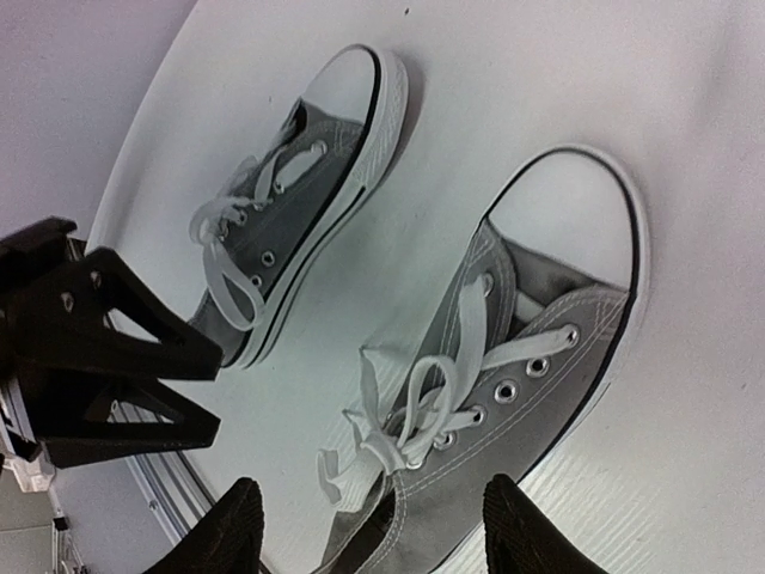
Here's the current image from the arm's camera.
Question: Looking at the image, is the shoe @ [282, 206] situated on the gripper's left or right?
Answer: left

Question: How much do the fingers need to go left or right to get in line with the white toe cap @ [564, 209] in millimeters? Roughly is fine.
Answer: right: 76 mm

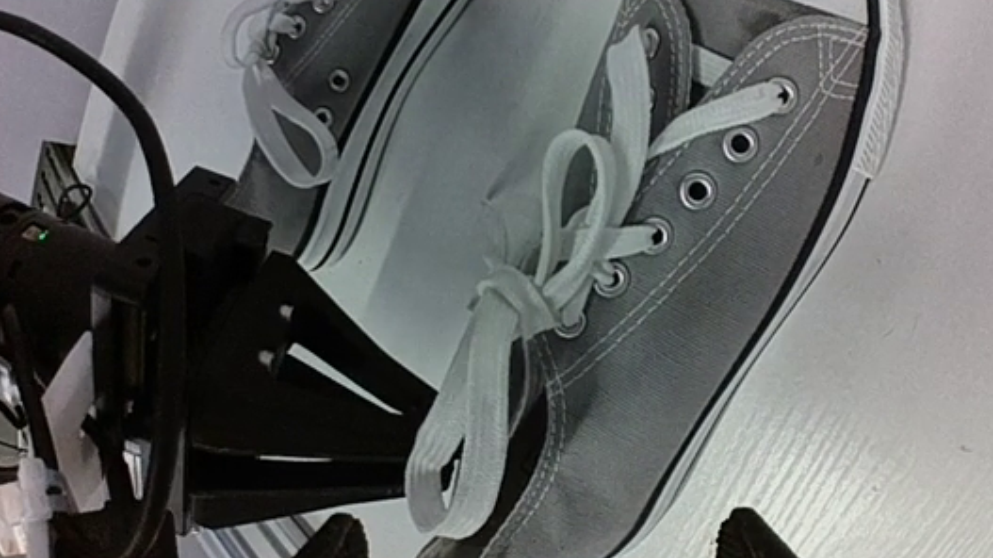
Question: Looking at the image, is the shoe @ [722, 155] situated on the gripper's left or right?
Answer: right

